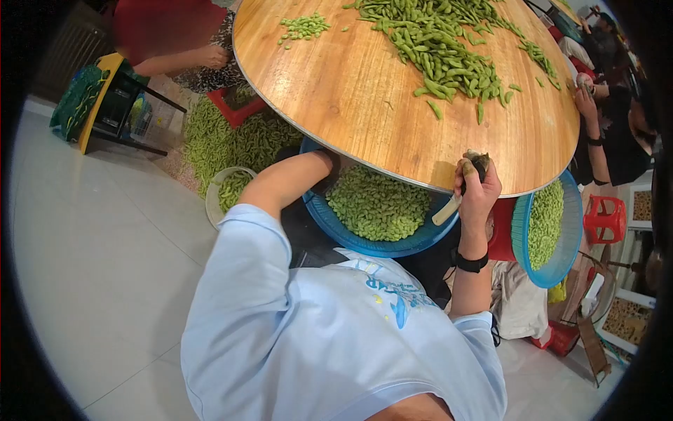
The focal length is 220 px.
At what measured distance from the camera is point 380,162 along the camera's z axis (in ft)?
1.134

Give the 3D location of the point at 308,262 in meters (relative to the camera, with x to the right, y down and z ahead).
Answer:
(-0.059, 0.111, 0.393)

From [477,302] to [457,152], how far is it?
27.8 centimetres

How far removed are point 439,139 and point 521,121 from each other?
23.7cm

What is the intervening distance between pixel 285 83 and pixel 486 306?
0.581 m

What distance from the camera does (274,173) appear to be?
1.026 ft

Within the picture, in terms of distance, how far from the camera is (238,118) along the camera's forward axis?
1.039m

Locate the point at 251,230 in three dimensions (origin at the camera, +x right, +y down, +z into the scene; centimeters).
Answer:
(-9.8, 3.0, 22.3)

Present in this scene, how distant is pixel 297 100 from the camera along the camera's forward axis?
1.169 ft

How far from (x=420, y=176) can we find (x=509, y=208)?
55.3 centimetres

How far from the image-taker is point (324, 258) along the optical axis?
0.413 meters

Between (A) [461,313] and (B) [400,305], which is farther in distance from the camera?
(A) [461,313]

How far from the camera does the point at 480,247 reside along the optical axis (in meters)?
0.297

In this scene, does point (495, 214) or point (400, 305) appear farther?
point (495, 214)

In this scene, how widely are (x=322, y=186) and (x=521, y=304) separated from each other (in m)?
1.322

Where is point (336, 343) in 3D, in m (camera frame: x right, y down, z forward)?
(-0.003, 0.122, 0.159)

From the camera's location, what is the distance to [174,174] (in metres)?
1.182

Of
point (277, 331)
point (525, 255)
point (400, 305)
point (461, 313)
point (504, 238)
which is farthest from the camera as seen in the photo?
point (504, 238)

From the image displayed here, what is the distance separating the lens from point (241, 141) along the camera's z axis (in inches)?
41.18

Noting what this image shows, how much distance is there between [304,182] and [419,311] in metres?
0.259

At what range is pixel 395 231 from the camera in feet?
1.729

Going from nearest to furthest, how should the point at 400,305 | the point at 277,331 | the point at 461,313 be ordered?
1. the point at 277,331
2. the point at 400,305
3. the point at 461,313

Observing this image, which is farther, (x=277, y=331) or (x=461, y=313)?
(x=461, y=313)
